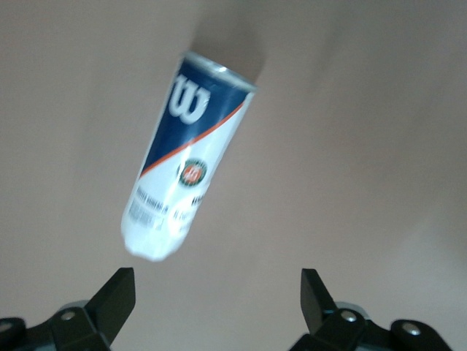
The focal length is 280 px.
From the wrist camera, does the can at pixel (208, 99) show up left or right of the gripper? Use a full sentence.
With the gripper as reference, the can at pixel (208, 99) sits to the left.
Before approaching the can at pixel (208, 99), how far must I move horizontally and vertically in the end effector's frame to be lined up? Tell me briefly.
Shift 1.2 centimetres to the left and 12.1 centimetres up.
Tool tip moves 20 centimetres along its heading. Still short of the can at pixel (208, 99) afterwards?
no
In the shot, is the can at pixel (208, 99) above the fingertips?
Yes.
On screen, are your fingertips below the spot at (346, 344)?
No.
